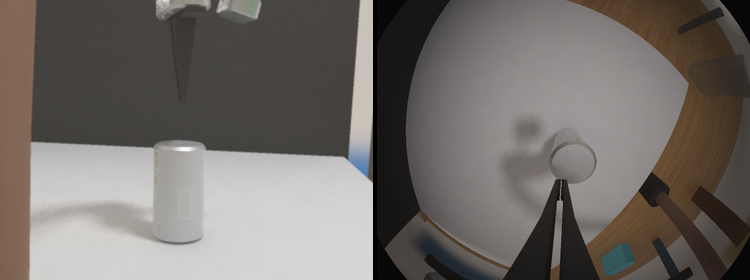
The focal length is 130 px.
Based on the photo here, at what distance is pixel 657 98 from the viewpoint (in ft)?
0.863

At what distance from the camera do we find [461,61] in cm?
23.6

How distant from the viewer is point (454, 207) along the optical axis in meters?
0.363

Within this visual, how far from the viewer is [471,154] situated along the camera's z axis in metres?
0.301

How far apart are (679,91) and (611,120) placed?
25.2 centimetres

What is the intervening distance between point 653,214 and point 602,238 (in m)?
0.945

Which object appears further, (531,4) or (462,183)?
(462,183)

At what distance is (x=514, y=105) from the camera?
0.271 m

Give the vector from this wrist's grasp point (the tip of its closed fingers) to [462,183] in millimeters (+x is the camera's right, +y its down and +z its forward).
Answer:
(-336, 105, 206)

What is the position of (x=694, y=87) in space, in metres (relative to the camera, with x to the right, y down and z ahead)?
(1.844, -0.740, 1.047)

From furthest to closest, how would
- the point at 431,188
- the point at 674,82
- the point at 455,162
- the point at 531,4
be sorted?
the point at 431,188
the point at 455,162
the point at 674,82
the point at 531,4

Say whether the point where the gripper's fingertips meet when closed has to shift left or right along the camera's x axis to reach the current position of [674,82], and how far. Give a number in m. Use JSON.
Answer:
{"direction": "right", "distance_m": 0.317}

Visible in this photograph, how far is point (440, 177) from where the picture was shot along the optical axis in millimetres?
327

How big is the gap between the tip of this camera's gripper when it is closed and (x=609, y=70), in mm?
257

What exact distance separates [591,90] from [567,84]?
0.052m

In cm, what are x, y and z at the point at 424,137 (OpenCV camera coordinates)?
(-52.2, -0.8, 28.9)

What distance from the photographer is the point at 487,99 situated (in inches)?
10.46

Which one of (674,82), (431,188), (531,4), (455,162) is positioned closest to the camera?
(531,4)

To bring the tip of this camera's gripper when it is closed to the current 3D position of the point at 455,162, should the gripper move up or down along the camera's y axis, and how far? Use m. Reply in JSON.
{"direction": "down", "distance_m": 0.031}

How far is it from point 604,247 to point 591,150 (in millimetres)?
2584

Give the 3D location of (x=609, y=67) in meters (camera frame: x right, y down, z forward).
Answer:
(0.104, -0.164, 0.249)

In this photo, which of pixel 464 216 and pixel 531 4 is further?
pixel 464 216

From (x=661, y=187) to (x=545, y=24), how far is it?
1.819 feet

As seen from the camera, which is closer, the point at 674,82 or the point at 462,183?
the point at 674,82

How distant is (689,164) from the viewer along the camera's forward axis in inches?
52.52

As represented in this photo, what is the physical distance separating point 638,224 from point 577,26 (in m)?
2.480

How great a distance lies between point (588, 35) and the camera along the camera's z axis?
9.02 inches
